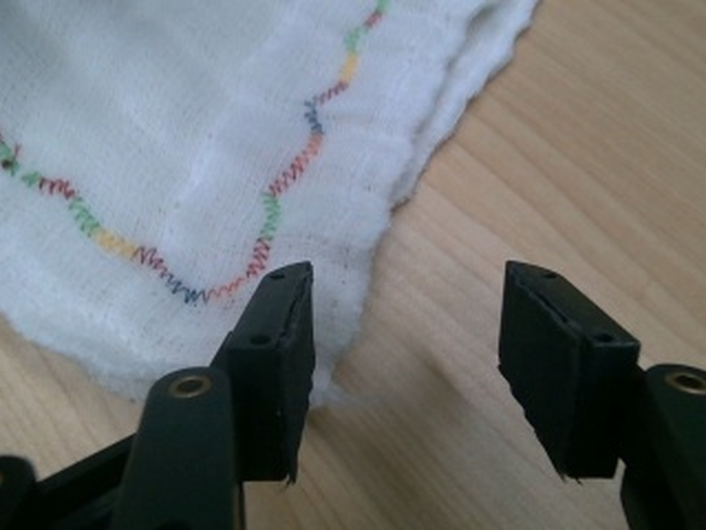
**Is the distance from the camera to the spot at (618,440) smaller than the distance from the camera to the cloth located at (122,122)?
A: No
B: Yes**
B: Yes

**I want to know how far the spot at (535,486) is from the camera.
A: 24.6 centimeters
B: 11.5 centimeters**
B: 11.5 centimeters

**Say whether the spot at (347,248) is located less than 30 centimeters from the camera that shot this.
A: Yes
B: No**
A: Yes

**Compute the depth of the spot at (557,36) in camera coordinates.
A: 35.2 centimeters
B: 17.9 centimeters**
B: 17.9 centimeters

**I'm trying to figure out if the spot at (354,67) or the spot at (409,299) is closer to the camera. Which?
A: the spot at (409,299)
B: the spot at (354,67)**
A: the spot at (409,299)

**How much distance lies between the cloth located at (122,122) and the spot at (409,299), point to point?
A: 5.8 centimeters
B: 3.6 centimeters
C: 14.9 centimeters
D: 9.3 centimeters**
D: 9.3 centimeters

**How far back from the lens is the spot at (71,131)?
A: 24.0 centimeters
B: 80.0 centimeters
C: 13.1 centimeters
D: 43.8 centimeters**
C: 13.1 centimeters

